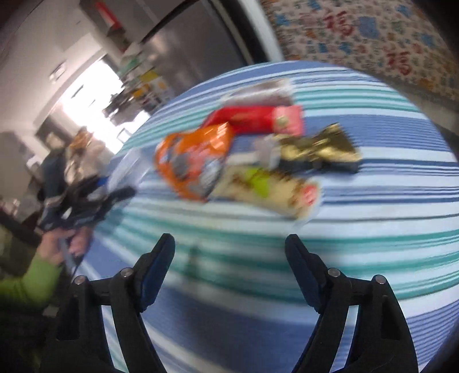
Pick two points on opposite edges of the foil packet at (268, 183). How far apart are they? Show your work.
True size: about 3.1 cm
Endpoints: (262, 207), (272, 171)
Apparent size = sqrt((272 - 262)^2 + (207 - 171)^2) = 37 px
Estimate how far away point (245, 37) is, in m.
0.572
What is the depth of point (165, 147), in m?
0.172
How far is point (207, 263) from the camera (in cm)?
14.0
